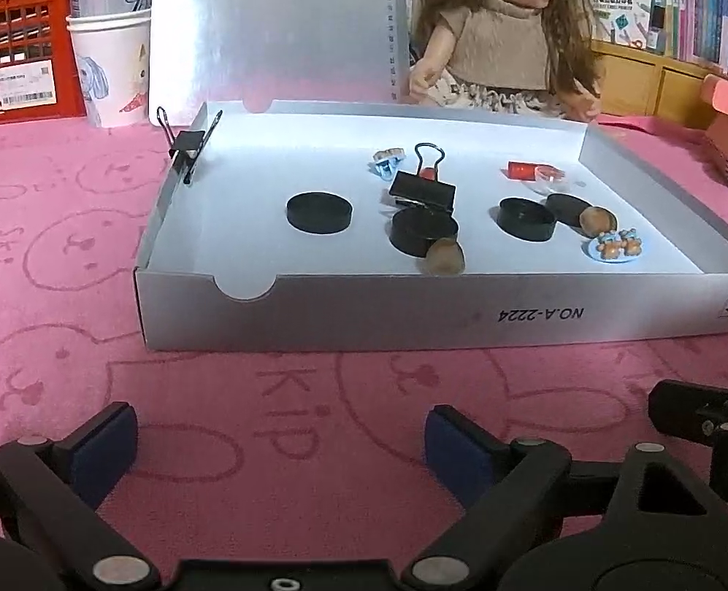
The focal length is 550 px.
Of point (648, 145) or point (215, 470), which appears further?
point (648, 145)

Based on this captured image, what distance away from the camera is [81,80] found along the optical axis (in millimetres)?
388

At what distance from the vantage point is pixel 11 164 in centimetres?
33.1

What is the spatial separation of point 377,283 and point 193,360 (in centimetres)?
7.0

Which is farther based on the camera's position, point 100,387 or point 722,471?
point 100,387

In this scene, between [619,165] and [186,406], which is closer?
[186,406]

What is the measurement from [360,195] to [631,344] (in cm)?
16.9

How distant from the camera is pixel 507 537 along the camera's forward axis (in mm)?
70

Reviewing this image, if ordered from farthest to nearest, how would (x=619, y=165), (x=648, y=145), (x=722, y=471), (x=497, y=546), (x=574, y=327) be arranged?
(x=648, y=145) > (x=619, y=165) > (x=574, y=327) > (x=722, y=471) > (x=497, y=546)

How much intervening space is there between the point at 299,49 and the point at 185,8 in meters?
0.10

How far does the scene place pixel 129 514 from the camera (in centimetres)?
13.3

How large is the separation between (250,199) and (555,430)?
0.20 meters

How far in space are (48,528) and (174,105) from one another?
0.40 metres

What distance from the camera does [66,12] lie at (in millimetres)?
384

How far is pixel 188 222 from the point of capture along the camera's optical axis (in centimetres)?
25.0

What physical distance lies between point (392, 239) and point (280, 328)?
9.6cm

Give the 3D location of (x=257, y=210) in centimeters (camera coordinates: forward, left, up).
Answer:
(28.3, 5.6, 4.5)

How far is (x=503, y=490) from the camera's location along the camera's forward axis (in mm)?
84

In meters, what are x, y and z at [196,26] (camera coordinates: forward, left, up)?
(0.391, 0.131, 0.220)

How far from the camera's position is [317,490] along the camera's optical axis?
5.90 inches

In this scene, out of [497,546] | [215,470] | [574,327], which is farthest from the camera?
[574,327]

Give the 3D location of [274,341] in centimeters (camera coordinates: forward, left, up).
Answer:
(19.1, 3.1, -1.6)

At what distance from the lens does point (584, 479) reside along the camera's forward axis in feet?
0.30
